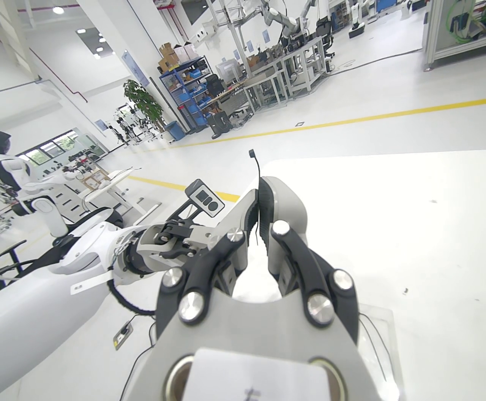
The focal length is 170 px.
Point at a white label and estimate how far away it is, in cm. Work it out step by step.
Pixel: (220, 375)
Edges: (189, 374), (326, 374)
Size in pixels = 326 - 189 = 137 px
True size ≈ 3.6 cm
Distance = focal length × true size / size in pixels = 170 × 3.6 / 137 = 4.5 cm
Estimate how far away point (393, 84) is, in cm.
234.4
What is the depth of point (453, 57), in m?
2.22
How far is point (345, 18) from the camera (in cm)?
490.7
